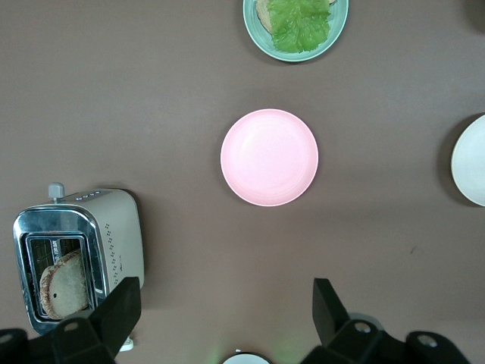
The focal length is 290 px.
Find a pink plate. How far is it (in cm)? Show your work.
Position in the image: (270, 151)
Edges: (220, 157), (317, 157)
Size in the image = 317 - 220 = 97 px
True size ≈ 20.0 cm
Distance from the camera = focal length · true size / size in the image = 290 · 20.0 / 97 = 59.8 cm
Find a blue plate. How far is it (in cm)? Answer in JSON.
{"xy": [260, 36], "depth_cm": 58.5}
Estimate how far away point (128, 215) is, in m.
0.599
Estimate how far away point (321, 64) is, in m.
0.593
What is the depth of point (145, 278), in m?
0.677
